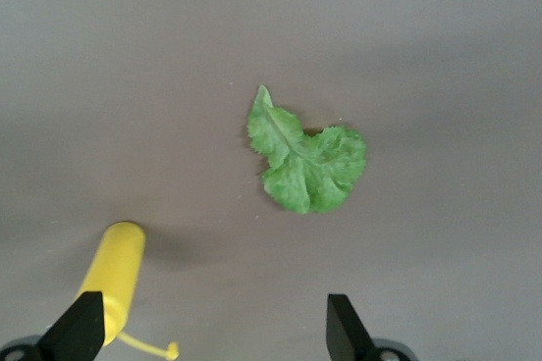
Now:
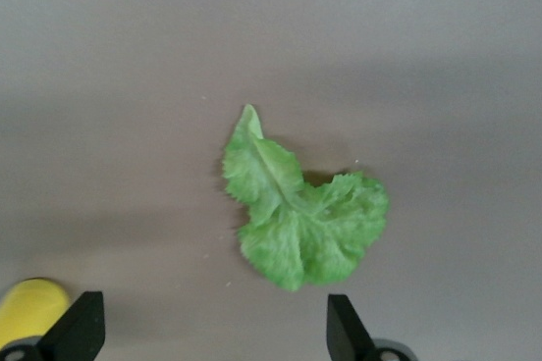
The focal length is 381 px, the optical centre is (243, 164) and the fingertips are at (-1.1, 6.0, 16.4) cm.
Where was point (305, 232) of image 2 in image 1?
[308, 172]
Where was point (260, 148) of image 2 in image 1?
[272, 114]
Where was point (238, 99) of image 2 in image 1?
[254, 82]
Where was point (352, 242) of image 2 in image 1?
[342, 178]
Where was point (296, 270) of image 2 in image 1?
[304, 199]
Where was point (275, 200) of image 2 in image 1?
[285, 150]
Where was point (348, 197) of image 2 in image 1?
[336, 144]
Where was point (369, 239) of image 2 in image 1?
[355, 175]
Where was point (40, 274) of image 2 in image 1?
[125, 218]
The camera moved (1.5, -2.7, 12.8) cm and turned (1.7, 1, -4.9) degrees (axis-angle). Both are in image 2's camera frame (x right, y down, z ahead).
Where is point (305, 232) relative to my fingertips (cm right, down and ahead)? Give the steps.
Match in image 1: (308, 172)
Lens distortion: small
Without the rotation = (308, 172) rotated by (-1.7, -1, 4.9) degrees = (300, 189)
Disparity in y = 189 - 232 = -43 px
Pixels from centre = 189 - 164 = 25 px
Depth = (focal length × move down - pixels from centre × move ahead) / disparity = (381 × (-2.7) - 25 × 12.8) / (-43) = (-1028.7 - 320) / (-43) = -1348.7 / (-43) = 31.4 cm
Right of the camera = (x - centre x) × depth / focal length = (305 - 243) × 31.4 / 381 = 5.1 cm
Down from the camera = (y - centre y) × depth / focal length = (232 - 164) × 31.4 / 381 = 5.6 cm
Offset = (right, down, depth) - fingertips = (5.1, 5.6, 31.4) - (-1.1, 6.0, 16.4) = (6.2, -0.4, 15.0) cm
Would closing now pinch that exact spot? no
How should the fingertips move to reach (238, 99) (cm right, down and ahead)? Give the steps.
Match in image 1: (254, 82)
Lens distortion: small
Without the rotation = (254, 82) rotated by (-1.7, -1, 4.9) degrees = (254, 95)
Disparity in x = 254 - 238 = 16 px
Pixels from centre = 254 - 243 = 11 px
Depth = (focal length × move right - pixels from centre × move ahead) / disparity = (381 × 1.5 - 11 × 12.8) / 16 = (571.5 - 140.8) / 16 = 430.7 / 16 = 26.9 cm
Right of the camera = (x - centre x) × depth / focal length = (238 - 243) × 26.9 / 381 = -0.4 cm
Down from the camera = (y - centre y) × depth / focal length = (99 - 164) × 26.9 / 381 = -4.6 cm
Offset = (right, down, depth) - fingertips = (-0.4, -4.6, 26.9) - (-1.1, 6.0, 16.4) = (0.7, -10.6, 10.5) cm
Would closing now pinch that exact spot? no
